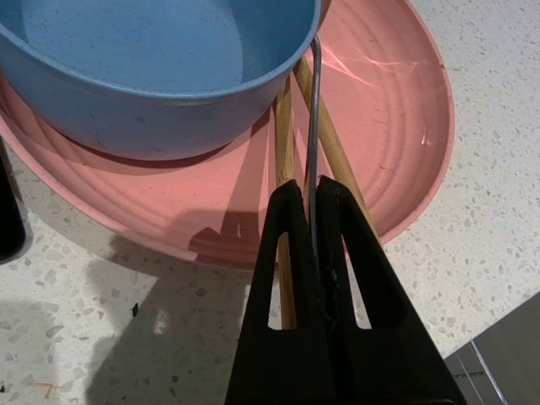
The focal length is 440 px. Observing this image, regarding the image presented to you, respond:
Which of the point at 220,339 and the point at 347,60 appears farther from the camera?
the point at 347,60

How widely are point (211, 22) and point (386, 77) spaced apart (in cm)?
8.5

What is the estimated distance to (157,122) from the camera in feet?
0.410

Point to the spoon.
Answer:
[314, 98]

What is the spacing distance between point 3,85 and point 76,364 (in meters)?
0.094

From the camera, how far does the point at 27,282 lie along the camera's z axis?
13.9cm

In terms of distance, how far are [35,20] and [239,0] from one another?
81 millimetres

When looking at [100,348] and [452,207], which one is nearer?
[100,348]

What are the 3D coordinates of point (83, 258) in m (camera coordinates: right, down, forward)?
(-0.062, 0.019, 0.148)

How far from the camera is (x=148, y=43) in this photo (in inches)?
7.18

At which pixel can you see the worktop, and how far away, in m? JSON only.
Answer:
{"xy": [524, 98], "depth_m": 0.267}

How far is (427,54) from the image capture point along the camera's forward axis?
0.689 feet

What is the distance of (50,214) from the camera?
0.497 feet

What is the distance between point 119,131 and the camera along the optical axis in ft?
0.429

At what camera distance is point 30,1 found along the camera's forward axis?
0.165 m

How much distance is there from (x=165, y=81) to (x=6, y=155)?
63 millimetres

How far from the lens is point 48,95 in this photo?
4.86 inches

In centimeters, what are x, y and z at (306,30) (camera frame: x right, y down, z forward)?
(1.2, -5.8, 15.1)

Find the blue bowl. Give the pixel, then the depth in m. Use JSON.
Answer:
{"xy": [138, 50], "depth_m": 0.180}

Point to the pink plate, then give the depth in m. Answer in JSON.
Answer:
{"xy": [388, 119], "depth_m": 0.204}
